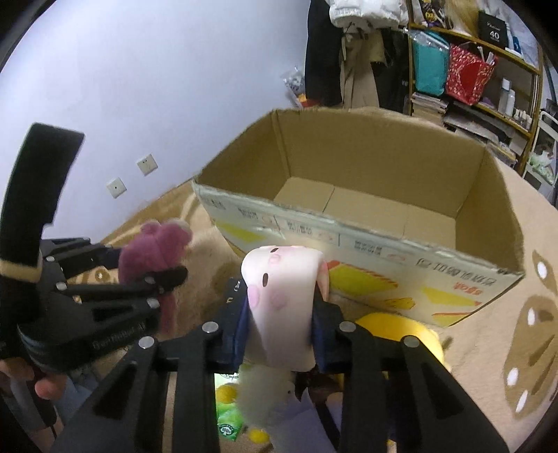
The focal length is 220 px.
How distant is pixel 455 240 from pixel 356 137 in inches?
6.57

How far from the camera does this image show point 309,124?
221 millimetres

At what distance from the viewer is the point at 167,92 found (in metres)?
0.762

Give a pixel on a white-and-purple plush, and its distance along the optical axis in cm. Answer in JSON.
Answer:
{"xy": [279, 397], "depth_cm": 10.6}

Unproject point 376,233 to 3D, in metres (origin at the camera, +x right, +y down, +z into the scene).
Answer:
(0.048, 0.001, 0.099)

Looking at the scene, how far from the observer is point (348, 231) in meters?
0.108

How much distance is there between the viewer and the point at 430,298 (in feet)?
0.390

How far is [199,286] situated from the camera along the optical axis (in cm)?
22.5

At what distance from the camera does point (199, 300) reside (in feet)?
0.698

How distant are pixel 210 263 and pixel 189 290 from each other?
4.1 centimetres

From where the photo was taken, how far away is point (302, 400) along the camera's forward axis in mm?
100

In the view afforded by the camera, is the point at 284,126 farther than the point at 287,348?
Yes

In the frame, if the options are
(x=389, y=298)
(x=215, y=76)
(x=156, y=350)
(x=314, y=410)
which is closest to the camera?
(x=156, y=350)

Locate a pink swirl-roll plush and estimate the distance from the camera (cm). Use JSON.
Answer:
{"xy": [283, 302], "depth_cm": 9.7}

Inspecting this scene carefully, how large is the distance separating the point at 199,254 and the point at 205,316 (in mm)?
84

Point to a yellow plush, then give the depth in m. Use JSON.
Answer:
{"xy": [400, 331], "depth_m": 0.123}

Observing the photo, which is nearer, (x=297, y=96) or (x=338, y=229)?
(x=338, y=229)

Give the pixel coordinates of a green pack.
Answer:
(228, 421)

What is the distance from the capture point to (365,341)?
68 mm

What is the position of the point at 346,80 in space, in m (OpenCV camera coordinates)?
(0.351, -0.778, 0.866)

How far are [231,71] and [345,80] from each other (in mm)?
584
